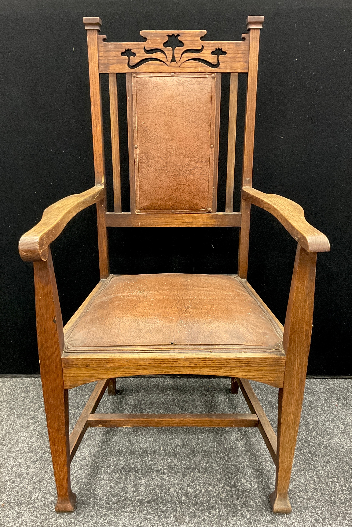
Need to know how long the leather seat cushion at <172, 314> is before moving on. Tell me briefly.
About 0.46 meters, I think.

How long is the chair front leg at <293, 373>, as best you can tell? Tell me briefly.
0.59 meters end to end.

